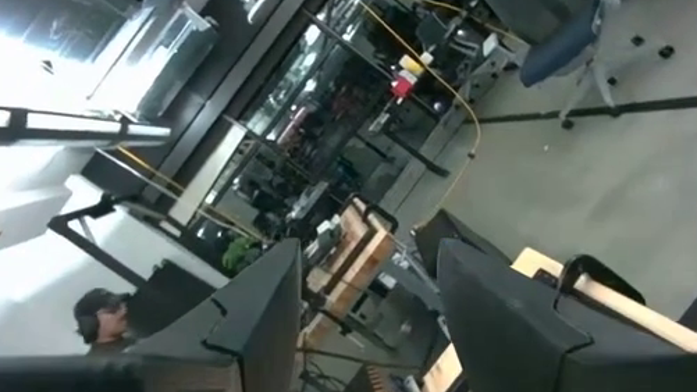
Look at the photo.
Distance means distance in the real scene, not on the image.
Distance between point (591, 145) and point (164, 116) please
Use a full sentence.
Point (591, 145) and point (164, 116) are 4.11 metres apart.
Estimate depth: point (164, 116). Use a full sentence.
Along the camera's viewing axis, point (164, 116) is 4.83 metres out.
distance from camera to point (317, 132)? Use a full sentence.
In this image, the depth of point (317, 132) is roughly 4.86 metres.
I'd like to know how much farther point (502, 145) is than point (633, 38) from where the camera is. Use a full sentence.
The camera's distance to point (502, 145) is greater than its distance to point (633, 38) by 0.69 metres.
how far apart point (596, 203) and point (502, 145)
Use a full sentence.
The real-world distance between point (596, 203) and point (502, 145) is approximately 1.43 metres.
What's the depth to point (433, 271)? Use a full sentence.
The z-distance from the camera to point (433, 271) is 2.04 metres.
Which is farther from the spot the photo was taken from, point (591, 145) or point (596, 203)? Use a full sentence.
Of the two, point (591, 145) and point (596, 203), the farther is point (591, 145).
